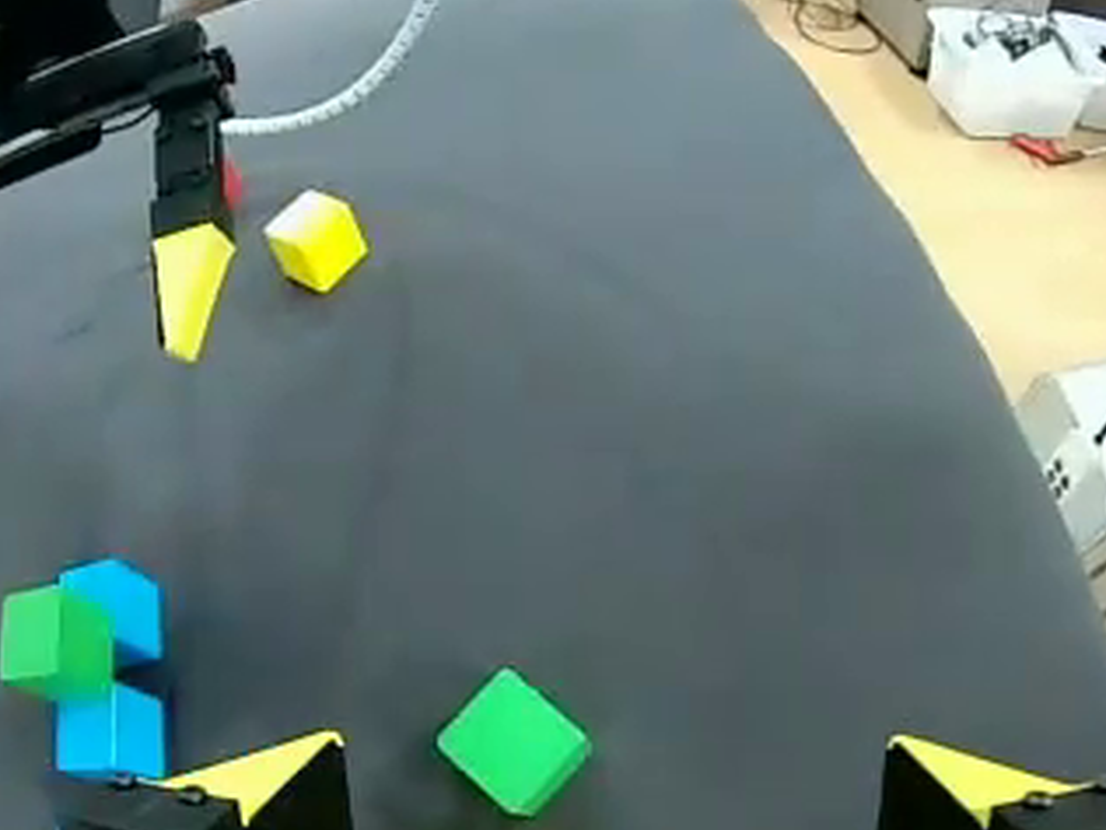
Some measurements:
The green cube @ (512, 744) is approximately 3.6 cm in width.
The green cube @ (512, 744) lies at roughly 19.0 cm from the camera.
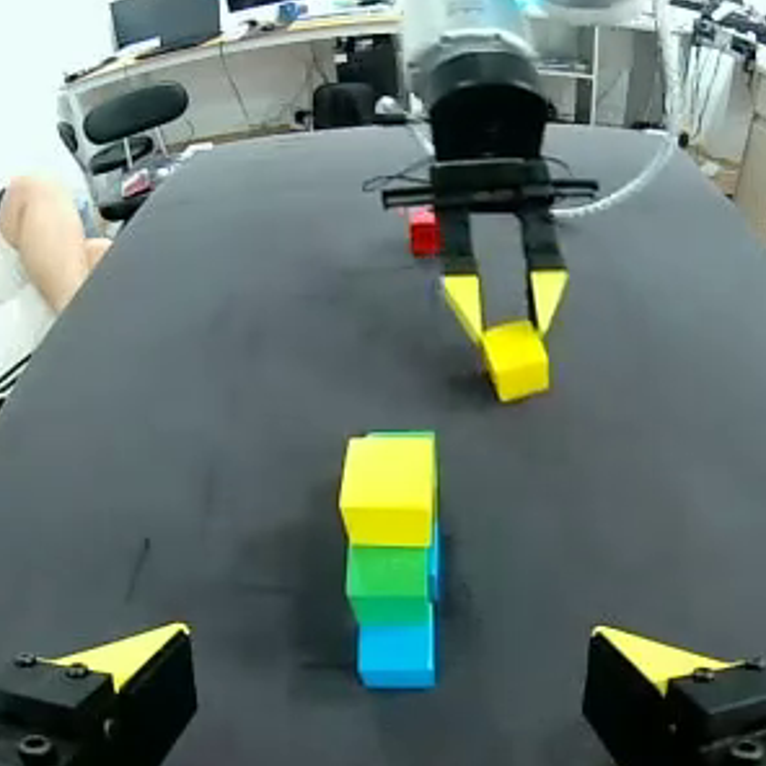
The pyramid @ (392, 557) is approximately 3.5 cm in width.
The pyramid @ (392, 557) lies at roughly 20.1 cm from the camera.
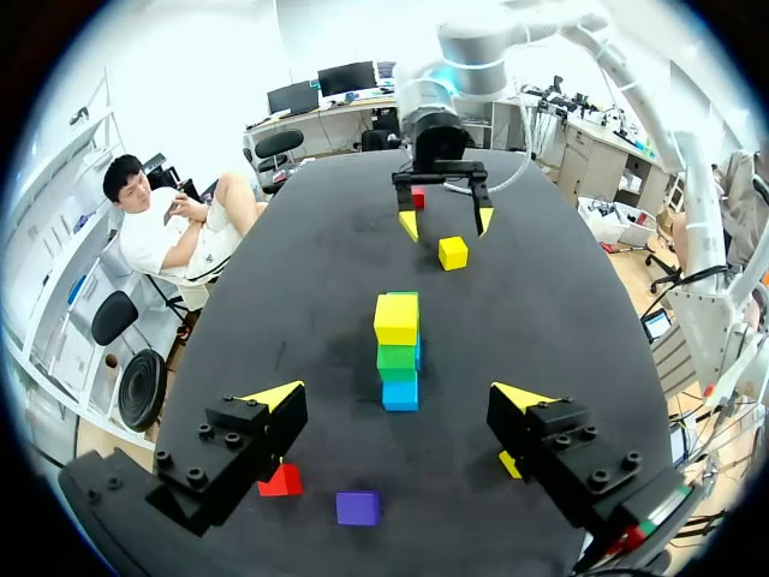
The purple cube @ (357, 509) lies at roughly 14.4 cm from the camera.
